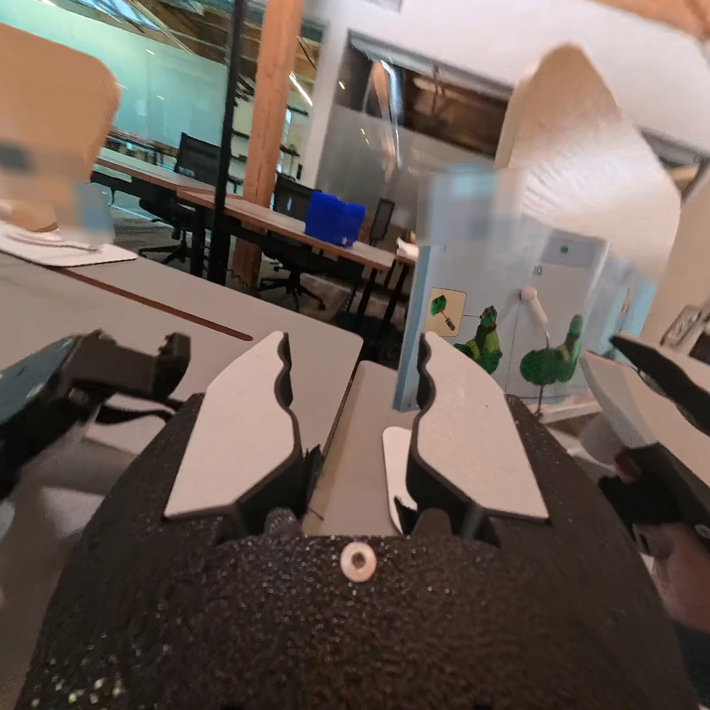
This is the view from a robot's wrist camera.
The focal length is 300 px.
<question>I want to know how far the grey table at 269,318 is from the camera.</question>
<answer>52.0 cm</answer>
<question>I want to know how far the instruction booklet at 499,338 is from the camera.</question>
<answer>20.0 cm</answer>
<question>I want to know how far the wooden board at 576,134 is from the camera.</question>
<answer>19.0 cm</answer>
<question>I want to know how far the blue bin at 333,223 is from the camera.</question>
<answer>157.9 cm</answer>
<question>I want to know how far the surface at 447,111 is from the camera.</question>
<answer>320.4 cm</answer>
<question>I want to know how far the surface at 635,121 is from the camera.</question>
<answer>282.5 cm</answer>
